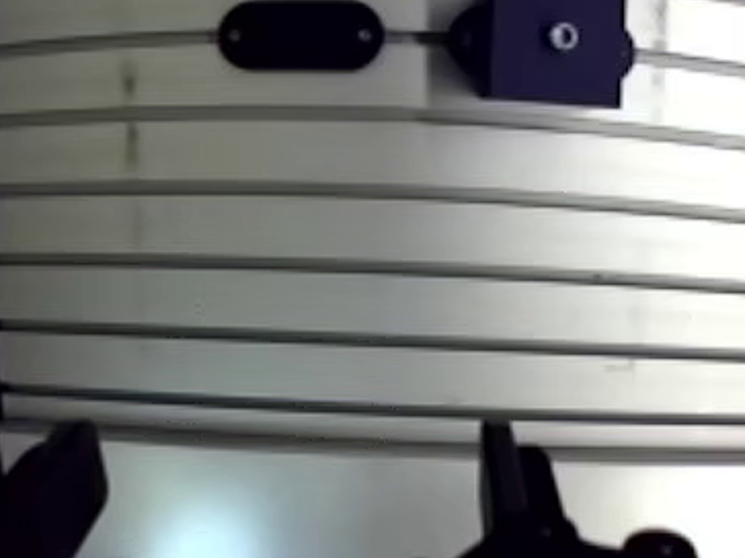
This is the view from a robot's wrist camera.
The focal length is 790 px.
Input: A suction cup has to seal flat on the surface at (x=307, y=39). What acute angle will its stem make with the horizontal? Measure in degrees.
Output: Approx. 87 deg.
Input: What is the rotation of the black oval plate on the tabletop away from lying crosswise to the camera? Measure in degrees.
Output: Approx. 2 deg.
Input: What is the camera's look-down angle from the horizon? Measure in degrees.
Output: Approx. 78 deg.
